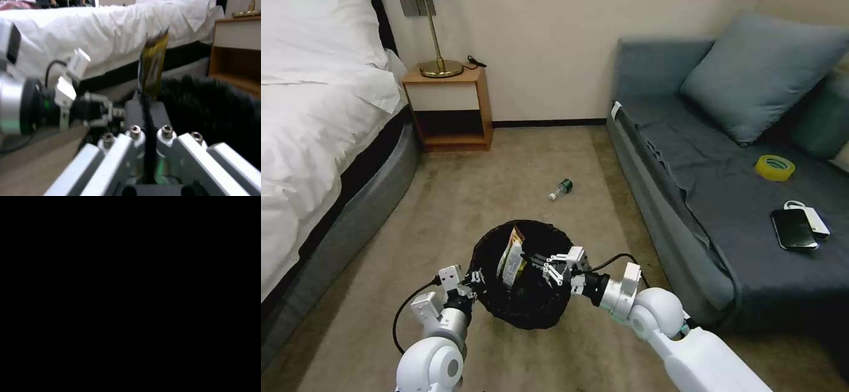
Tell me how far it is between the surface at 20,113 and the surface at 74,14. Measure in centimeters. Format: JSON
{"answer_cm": 60.5}
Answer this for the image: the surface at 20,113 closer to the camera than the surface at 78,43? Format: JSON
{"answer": true}
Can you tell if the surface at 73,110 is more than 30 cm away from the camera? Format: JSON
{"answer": false}
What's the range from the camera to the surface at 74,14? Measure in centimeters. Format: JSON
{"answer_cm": 66.6}
